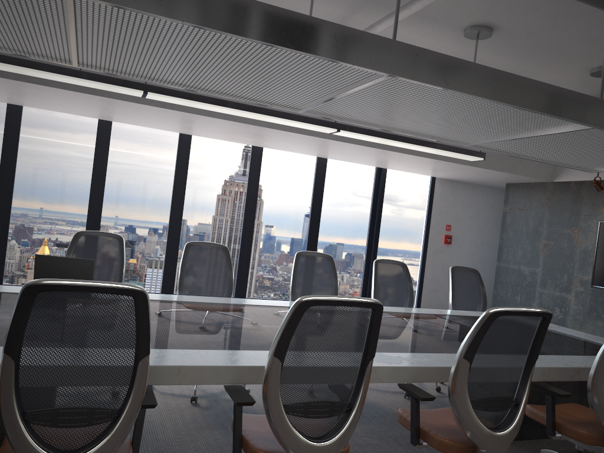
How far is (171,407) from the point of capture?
378cm

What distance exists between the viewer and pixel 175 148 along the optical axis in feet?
25.9

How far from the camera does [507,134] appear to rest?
13.6 ft

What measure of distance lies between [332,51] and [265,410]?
5.89ft

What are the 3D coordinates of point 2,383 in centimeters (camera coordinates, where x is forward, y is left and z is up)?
(174, 100, -52)

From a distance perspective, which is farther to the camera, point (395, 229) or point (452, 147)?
point (395, 229)

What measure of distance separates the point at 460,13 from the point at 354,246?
521 centimetres

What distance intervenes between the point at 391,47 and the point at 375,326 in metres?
1.56

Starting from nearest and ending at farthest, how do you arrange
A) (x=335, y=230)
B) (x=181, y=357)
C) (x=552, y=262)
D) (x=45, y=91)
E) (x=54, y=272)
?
(x=181, y=357) → (x=54, y=272) → (x=45, y=91) → (x=552, y=262) → (x=335, y=230)

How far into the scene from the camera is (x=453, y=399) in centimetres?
249

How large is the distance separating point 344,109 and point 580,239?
5.41 meters

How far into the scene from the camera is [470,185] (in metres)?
9.92

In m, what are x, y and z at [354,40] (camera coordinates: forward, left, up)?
(2.77, -0.28, 0.98)

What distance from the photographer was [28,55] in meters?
3.38

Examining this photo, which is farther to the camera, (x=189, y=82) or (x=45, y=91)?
(x=45, y=91)

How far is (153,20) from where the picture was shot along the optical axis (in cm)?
251

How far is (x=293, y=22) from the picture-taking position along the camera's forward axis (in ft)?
8.66

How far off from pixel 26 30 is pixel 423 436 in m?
3.05

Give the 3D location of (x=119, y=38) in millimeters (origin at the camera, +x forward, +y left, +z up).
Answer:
(2846, 993, 1025)

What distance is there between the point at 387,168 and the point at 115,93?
5.01m

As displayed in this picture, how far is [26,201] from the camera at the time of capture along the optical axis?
7.19 metres

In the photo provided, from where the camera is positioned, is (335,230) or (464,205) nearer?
(335,230)

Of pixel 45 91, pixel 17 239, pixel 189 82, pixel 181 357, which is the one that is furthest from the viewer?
pixel 17 239
